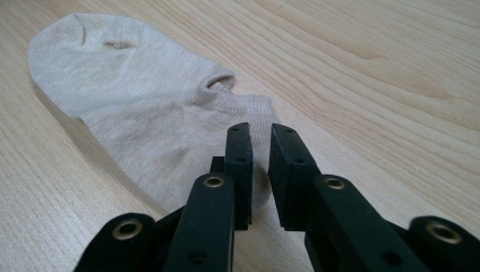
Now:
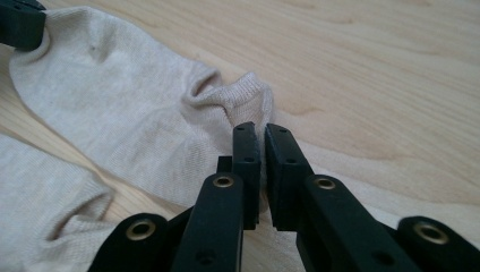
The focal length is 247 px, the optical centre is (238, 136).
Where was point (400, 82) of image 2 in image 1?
[452, 46]
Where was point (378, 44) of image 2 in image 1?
[434, 16]
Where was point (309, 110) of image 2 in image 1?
[374, 56]
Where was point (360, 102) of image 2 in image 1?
[417, 56]
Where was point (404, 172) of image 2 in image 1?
[452, 108]
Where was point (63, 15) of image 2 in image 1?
out of view
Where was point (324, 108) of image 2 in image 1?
[387, 56]
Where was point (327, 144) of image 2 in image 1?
[389, 81]
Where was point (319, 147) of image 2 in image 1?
[383, 83]
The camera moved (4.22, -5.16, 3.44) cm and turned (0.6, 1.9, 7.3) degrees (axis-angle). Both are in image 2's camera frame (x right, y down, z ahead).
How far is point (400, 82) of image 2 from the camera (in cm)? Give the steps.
Same point in image 1: (452, 46)
Lens distortion: small
With the camera's turn undone = (452, 46) rotated by (-0.6, -1.9, -7.3) degrees = (425, 26)
Parallax in y = 26 − 82 = -56 px
Pixels from centre = 26 − 136 = -110 px
Depth = (focal length × move down − pixels from centre × move ahead) ÷ parallax = (247 × (-5.16) − (-110) × 3.44) ÷ (-56) = (-1274.52 − (-378.4)) ÷ (-56) = -896.12 ÷ (-56) = 16.0 cm
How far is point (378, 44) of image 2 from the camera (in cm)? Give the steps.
Same point in image 1: (434, 16)
Lens distortion: small
With the camera's turn undone = (434, 16) rotated by (-0.6, -1.9, -7.3) degrees = (404, -1)
Parallax in y = -1 − 44 = -45 px
Pixels from centre = -1 − 136 = -137 px
Depth = (focal length × move down − pixels from centre × move ahead) ÷ parallax = (247 × (-5.16) − (-137) × 3.44) ÷ (-45) = (-1274.52 − (-471.28)) ÷ (-45) = -803.24 ÷ (-45) = 17.8 cm
